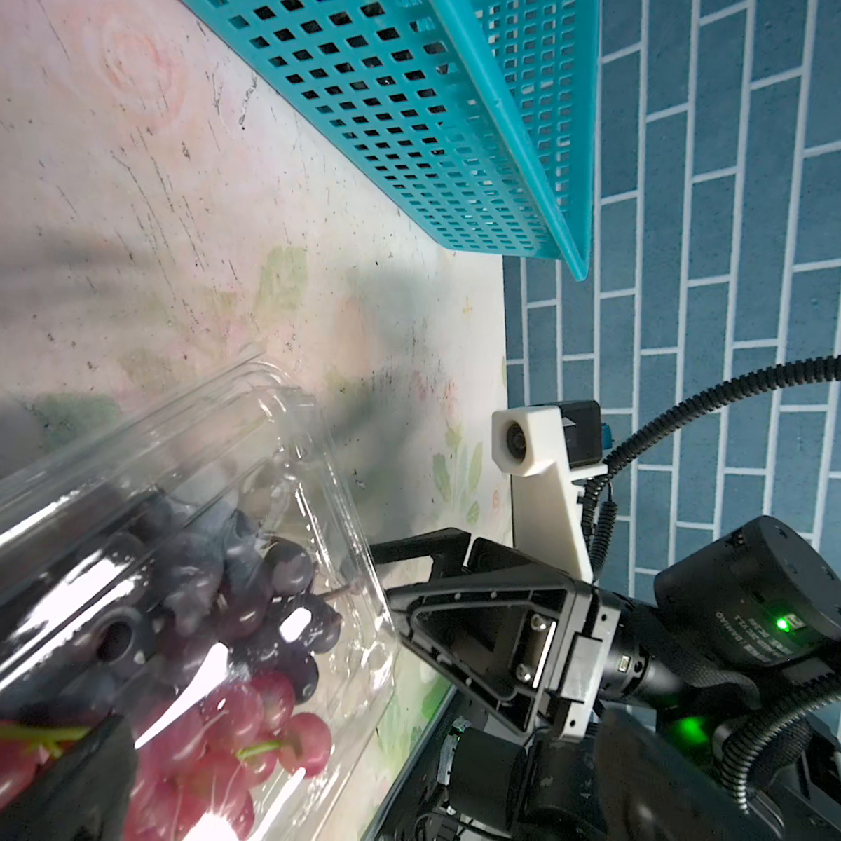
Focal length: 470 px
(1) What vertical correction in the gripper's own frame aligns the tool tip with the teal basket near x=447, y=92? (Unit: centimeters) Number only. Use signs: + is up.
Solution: 12.2
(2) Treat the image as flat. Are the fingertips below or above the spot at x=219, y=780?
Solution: above
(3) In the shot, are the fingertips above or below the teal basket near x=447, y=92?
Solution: below
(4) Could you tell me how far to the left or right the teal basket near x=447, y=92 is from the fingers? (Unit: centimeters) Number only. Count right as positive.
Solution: 3.2
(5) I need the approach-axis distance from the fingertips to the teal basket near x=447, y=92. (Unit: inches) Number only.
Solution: 6.4
